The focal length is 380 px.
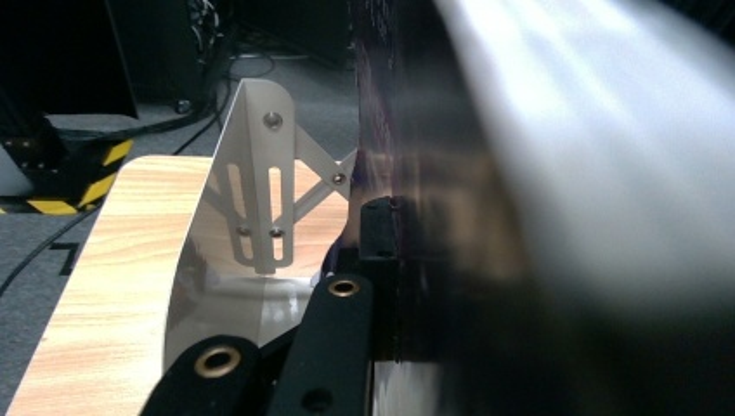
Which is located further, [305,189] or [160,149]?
[160,149]

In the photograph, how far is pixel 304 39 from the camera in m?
1.642

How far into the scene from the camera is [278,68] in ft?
5.565

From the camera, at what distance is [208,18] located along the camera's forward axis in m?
1.419

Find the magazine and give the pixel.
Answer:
(562, 174)

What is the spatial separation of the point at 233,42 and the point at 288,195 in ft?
5.636

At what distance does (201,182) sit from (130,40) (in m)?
1.187

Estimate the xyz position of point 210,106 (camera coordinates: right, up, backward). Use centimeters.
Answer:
(-60.1, 39.1, -143.4)

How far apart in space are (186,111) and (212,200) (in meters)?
1.429

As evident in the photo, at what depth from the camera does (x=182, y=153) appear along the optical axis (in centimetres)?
125.3

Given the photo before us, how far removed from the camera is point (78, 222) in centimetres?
102.6

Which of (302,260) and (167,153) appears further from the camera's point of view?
(167,153)

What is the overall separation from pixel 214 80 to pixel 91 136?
47.1 centimetres

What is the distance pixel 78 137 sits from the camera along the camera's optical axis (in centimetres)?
119.8

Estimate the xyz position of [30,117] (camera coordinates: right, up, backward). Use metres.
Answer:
(-0.910, 0.247, -1.007)

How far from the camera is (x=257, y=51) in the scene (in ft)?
5.826

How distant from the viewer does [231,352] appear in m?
0.067

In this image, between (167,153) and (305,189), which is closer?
(305,189)
